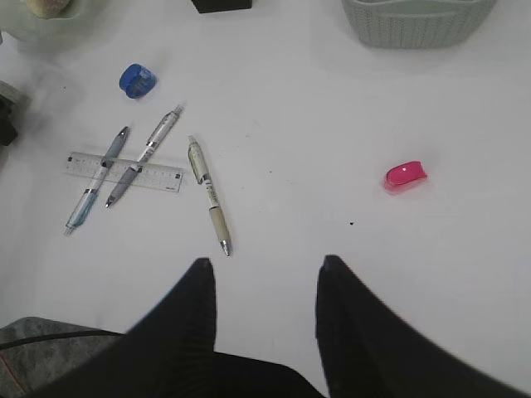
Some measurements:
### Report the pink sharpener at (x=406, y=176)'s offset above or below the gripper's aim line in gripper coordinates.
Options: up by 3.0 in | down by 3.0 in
down by 3.0 in

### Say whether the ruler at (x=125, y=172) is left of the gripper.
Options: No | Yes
Yes

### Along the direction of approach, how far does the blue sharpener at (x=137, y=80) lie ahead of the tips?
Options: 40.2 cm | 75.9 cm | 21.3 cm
40.2 cm

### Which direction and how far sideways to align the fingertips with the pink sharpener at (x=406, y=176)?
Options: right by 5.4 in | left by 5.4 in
right by 5.4 in

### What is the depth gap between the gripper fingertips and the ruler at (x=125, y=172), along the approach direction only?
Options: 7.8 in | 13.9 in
13.9 in

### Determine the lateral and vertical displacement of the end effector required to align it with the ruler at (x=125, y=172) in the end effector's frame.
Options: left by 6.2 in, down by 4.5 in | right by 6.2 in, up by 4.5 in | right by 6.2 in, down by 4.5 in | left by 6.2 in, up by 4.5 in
left by 6.2 in, down by 4.5 in

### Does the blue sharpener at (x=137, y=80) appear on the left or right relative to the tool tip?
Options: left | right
left

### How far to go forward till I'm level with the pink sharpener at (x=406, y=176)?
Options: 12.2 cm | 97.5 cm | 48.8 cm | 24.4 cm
24.4 cm

